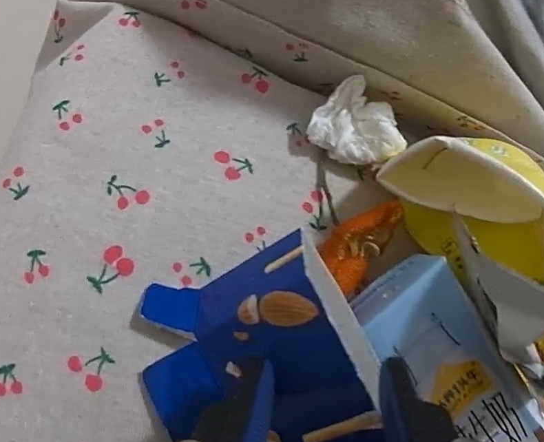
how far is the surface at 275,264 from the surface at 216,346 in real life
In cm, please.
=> The distance of the surface at 216,346 from the surface at 275,264 is about 3.2 centimetres.
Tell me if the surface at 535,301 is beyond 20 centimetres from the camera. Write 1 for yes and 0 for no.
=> 0
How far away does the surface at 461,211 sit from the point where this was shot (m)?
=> Along the camera's viewing axis, the surface at 461,211 is 0.169 metres out.
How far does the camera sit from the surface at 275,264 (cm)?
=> The surface at 275,264 has a depth from the camera of 12.1 centimetres.
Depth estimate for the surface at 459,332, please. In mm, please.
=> The surface at 459,332 has a depth from the camera of 136 millimetres.
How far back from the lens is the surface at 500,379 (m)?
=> From the lens, the surface at 500,379 is about 0.134 metres away.
